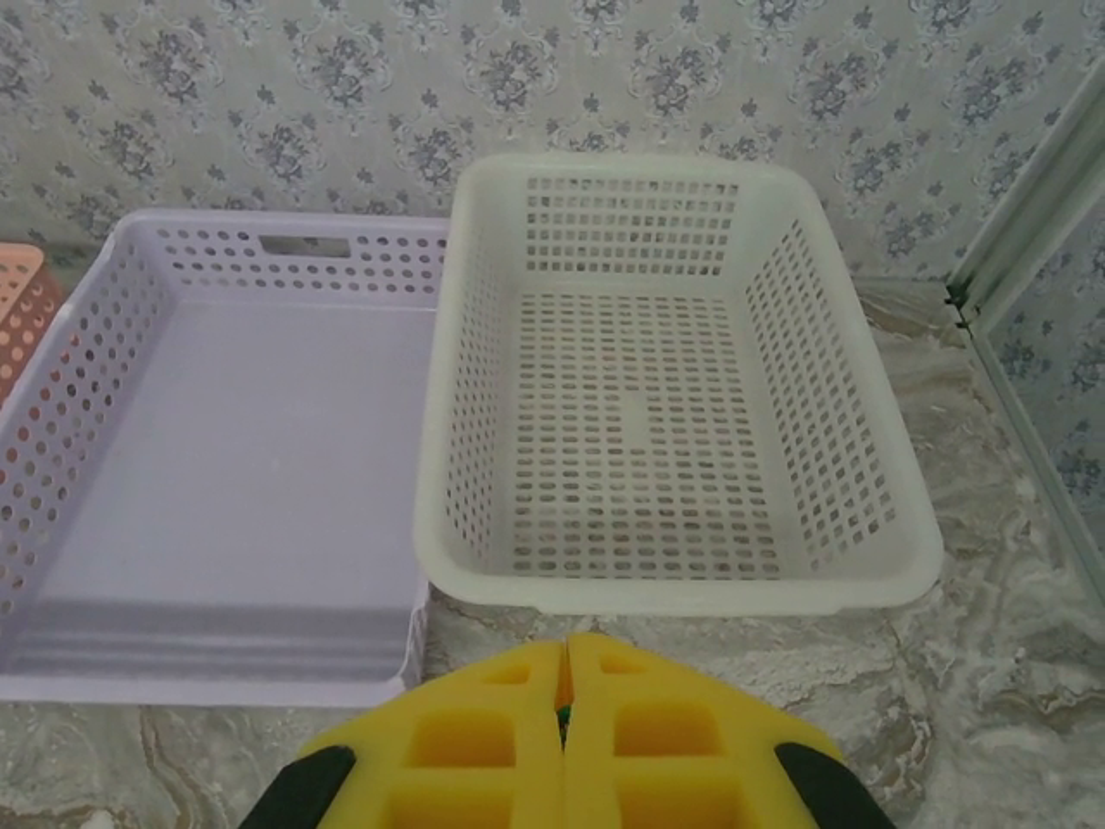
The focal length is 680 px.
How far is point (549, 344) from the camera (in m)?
0.53
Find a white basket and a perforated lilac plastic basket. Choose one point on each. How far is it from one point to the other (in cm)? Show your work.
White basket: pixel (665, 430), depth: about 48.9 cm
Perforated lilac plastic basket: pixel (213, 415), depth: about 48.3 cm
Offset in the image plane: about 32.6 cm
Depth offset = 48.9 - 48.3 = 0.6 cm
Straight-line distance = sqrt(offset in the image plane^2 + depth offset^2) = sqrt(32.6^2 + 0.6^2) = 32.6 cm
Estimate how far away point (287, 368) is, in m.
0.51
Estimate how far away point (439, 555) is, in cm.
32.0
